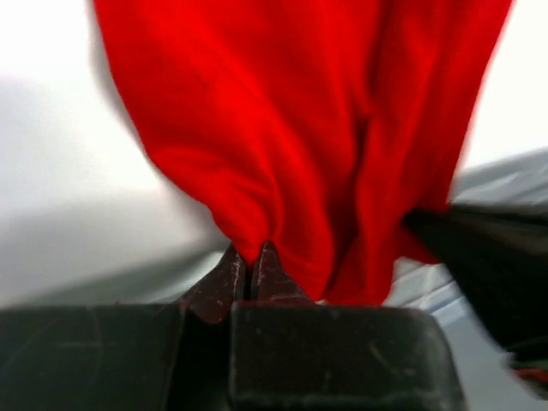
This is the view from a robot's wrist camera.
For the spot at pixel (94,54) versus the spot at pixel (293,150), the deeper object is the spot at pixel (293,150).
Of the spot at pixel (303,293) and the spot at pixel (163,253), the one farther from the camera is the spot at pixel (163,253).
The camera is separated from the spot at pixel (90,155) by 11 centimeters.
